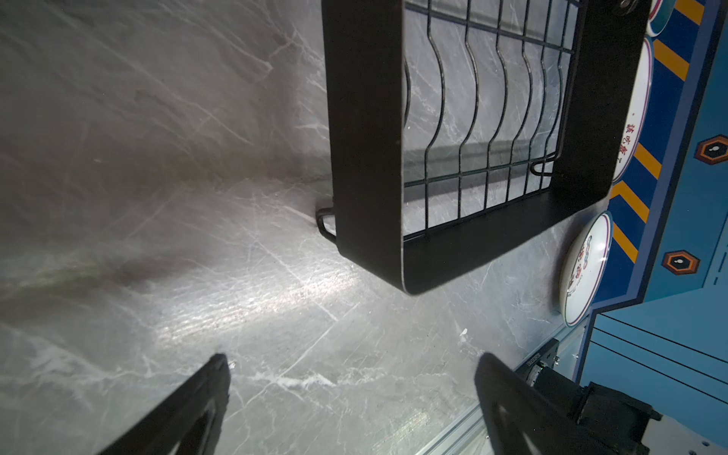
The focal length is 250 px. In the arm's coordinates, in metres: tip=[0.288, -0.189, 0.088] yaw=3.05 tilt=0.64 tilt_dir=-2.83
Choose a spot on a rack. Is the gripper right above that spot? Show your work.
Rack: pixel (552, 177)
Where the gripper would land: (287, 287)
Offset right in the picture ≈ 0.298 m
Offset up in the picture ≈ 0.050 m
Picture right, in the arm's axes = (cos(yaw), sin(yaw)) = (cos(3.05), sin(3.05)) = (-0.996, 0.091)
Picture up, in the arm's axes = (-sin(yaw), cos(yaw)) = (-0.091, -0.996)
Move = offset right * picture right + offset up * picture up = 0.298 * (-0.996, 0.091) + 0.050 * (-0.091, -0.996) = (-0.301, -0.023) m
Goal = tip + move = (0.288, -0.189) + (-0.301, -0.023) = (-0.013, -0.212) m
Length of the move = sqrt((-0.301)^2 + (-0.023)^2) = 0.302 m
Lined up (within 0.02 m)? 0.302 >= 0.02, so no
